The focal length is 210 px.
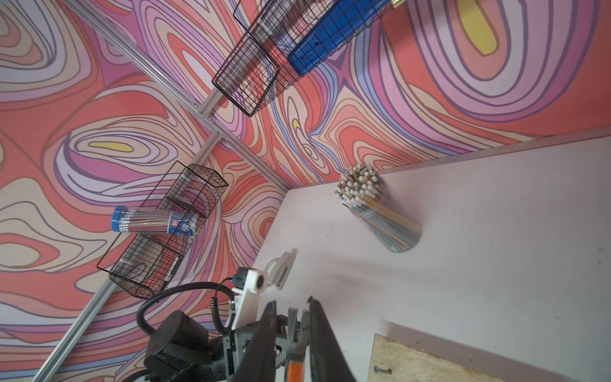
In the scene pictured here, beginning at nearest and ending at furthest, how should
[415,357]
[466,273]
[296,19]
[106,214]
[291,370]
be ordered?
[291,370] → [415,357] → [466,273] → [296,19] → [106,214]

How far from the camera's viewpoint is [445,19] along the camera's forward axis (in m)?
0.342

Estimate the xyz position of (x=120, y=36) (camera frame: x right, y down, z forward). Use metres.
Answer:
(-0.524, -0.432, 0.641)

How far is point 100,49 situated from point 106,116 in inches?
7.38

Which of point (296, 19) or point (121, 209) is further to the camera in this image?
point (121, 209)

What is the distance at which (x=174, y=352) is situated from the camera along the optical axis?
29.9 centimetres

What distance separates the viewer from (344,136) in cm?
62.0

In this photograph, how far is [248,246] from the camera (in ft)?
2.818

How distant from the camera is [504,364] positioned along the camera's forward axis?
0.274m

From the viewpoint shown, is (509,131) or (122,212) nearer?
(509,131)

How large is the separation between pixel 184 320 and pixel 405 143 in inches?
22.93

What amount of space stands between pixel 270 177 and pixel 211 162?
0.818 feet

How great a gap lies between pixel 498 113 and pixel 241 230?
0.799m

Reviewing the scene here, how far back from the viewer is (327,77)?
0.504m

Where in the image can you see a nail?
(382, 371)

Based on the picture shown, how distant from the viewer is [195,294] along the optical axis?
2.397 ft

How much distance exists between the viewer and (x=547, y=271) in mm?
293

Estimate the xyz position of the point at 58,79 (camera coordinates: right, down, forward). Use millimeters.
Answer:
(-623, -274, 560)
